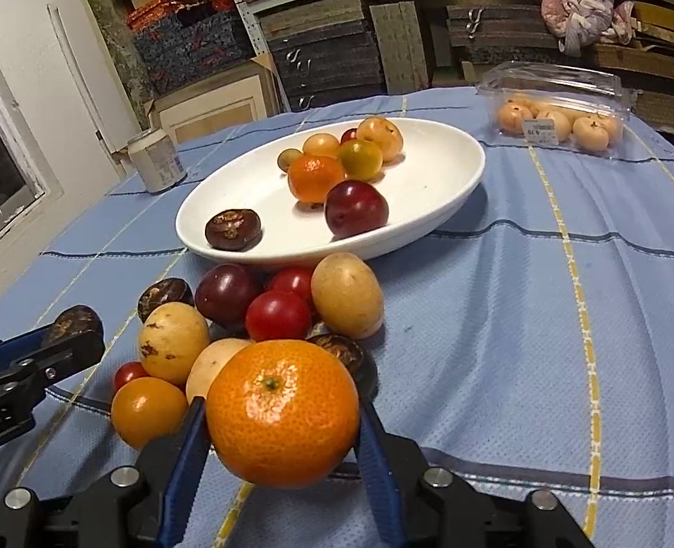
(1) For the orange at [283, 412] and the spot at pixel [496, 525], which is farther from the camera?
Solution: The orange at [283, 412]
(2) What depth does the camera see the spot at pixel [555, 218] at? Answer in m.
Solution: Approx. 0.238 m
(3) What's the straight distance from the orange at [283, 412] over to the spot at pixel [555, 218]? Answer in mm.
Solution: Approx. 241 mm
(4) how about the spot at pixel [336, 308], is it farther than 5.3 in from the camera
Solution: Yep
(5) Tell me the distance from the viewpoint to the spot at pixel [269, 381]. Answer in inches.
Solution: Approx. 4.1 in
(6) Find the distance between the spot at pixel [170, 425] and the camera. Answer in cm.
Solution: Approx. 14.9 cm
